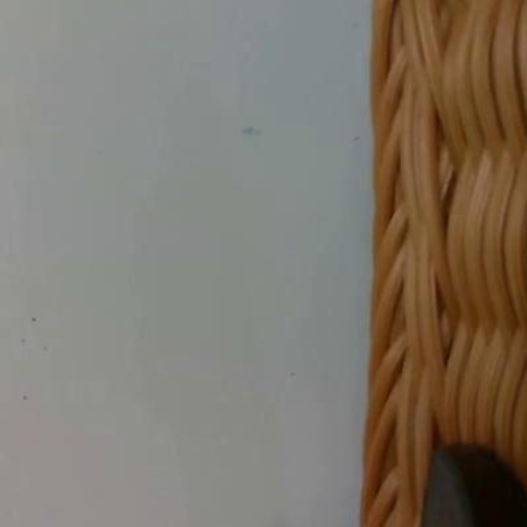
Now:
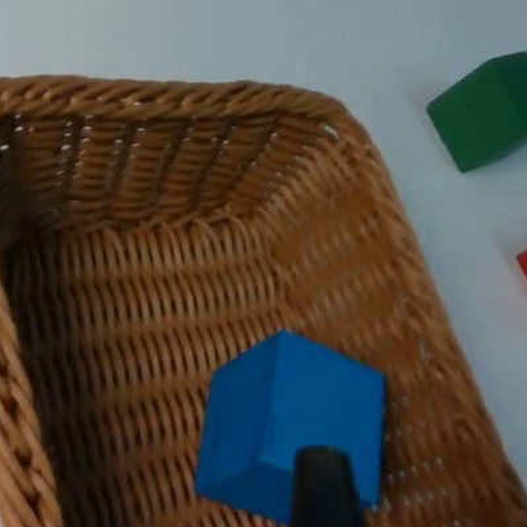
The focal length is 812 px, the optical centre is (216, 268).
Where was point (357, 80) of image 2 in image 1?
out of view
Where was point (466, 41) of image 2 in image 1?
out of view
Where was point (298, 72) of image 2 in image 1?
out of view
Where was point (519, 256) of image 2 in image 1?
out of view
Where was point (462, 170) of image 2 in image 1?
out of view
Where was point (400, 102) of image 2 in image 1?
out of view
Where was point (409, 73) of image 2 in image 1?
out of view
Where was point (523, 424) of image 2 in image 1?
out of view
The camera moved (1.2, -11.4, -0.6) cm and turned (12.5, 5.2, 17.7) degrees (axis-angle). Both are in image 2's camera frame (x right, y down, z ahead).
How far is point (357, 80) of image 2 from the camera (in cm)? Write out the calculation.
In image 1: out of view, so can't triangulate
Estimated depth ≈ 51.2 cm
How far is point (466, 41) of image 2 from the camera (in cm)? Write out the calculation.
In image 1: out of view, so can't triangulate
Estimated depth ≈ 60.4 cm
